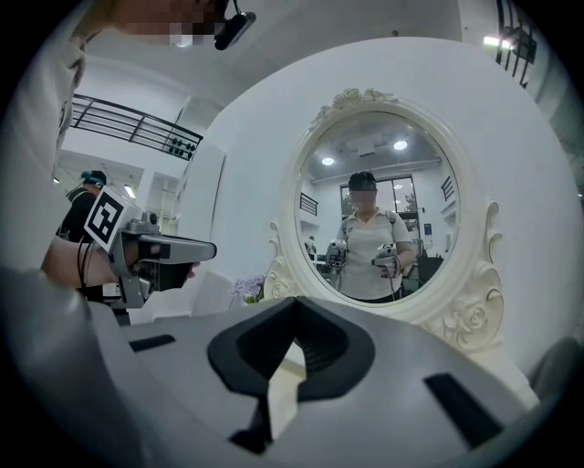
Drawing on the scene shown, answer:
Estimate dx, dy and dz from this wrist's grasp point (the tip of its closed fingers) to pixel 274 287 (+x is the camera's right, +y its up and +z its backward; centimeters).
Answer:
(-5.7, -12.5, -31.4)

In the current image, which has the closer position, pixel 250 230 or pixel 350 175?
pixel 350 175

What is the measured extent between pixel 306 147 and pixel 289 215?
24.5cm

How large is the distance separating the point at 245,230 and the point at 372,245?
55.8 cm

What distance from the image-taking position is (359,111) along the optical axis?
33.9cm

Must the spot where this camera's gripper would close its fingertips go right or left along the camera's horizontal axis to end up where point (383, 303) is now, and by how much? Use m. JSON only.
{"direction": "right", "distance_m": 0.218}

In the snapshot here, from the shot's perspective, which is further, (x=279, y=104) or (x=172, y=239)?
(x=279, y=104)

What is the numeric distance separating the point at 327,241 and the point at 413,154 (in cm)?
34.5

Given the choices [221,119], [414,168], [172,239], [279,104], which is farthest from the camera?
[221,119]

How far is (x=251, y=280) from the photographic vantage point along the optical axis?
1.631 ft

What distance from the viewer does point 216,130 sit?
174.2 cm

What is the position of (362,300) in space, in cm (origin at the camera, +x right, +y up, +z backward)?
(17.0, -17.0, -30.3)

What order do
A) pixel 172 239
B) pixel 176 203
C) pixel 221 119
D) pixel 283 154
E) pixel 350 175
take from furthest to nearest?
pixel 221 119, pixel 176 203, pixel 283 154, pixel 350 175, pixel 172 239

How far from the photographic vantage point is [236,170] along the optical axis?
85.1 cm

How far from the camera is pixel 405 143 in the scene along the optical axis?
0.28 meters

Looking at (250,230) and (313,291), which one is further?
(250,230)

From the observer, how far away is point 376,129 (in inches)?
13.01

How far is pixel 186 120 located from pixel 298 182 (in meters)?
4.81

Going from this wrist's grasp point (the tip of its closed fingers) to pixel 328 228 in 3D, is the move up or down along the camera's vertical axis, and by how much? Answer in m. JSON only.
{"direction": "up", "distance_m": 0.061}

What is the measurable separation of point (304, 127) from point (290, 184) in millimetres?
270

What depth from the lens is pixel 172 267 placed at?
0.16 meters

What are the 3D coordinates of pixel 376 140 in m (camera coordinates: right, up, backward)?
(0.246, 0.274, -0.333)

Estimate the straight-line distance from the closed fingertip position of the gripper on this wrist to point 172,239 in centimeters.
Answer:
16.4

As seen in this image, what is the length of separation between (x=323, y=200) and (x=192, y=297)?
1.11 metres

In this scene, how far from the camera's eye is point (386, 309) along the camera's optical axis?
0.25 m

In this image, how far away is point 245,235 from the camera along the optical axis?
65.4 centimetres

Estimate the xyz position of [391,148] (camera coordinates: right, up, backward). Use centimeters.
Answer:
(27.5, 23.4, -30.6)
